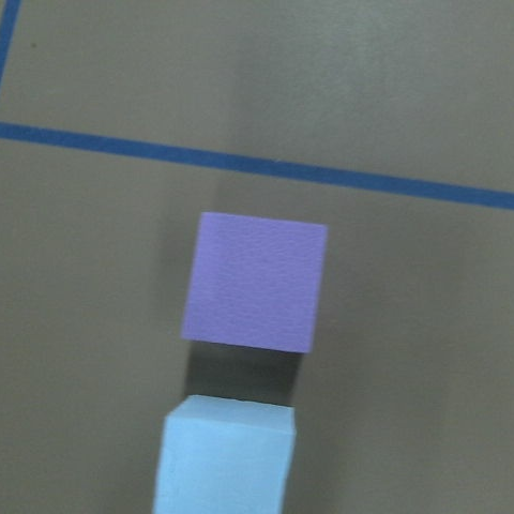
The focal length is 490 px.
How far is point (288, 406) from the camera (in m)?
0.285
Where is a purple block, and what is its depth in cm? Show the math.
Position in the image: (256, 273)
Edge pixels: (246, 345), (262, 218)
Apparent size = sqrt((262 - 246)**2 + (345 - 218)**2) = 128 px
Physical size ~ 6.0 cm
Depth = focal length * physical size / apparent size = 490 * 6.0 / 128 = 23.0 cm
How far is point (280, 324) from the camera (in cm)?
23.1
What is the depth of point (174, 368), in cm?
29.0
